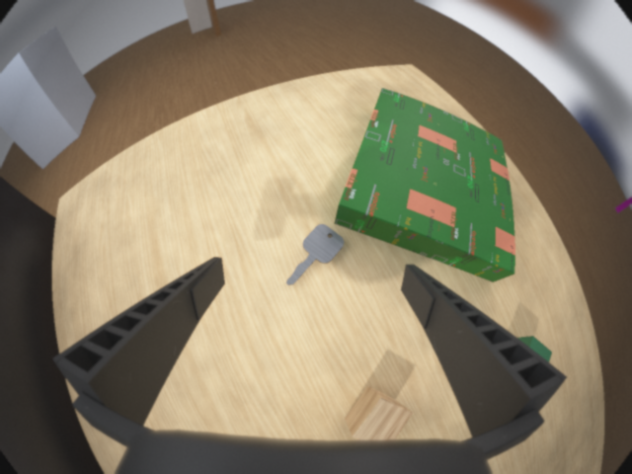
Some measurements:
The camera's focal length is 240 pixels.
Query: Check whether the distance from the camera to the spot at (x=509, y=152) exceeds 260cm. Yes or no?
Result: No.
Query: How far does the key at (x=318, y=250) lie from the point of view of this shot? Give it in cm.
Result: 17.9
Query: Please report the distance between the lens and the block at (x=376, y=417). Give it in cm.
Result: 10.8
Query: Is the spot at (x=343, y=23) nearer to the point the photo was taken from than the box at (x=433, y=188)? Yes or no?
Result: No.
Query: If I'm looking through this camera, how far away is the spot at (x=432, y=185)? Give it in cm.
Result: 17.2
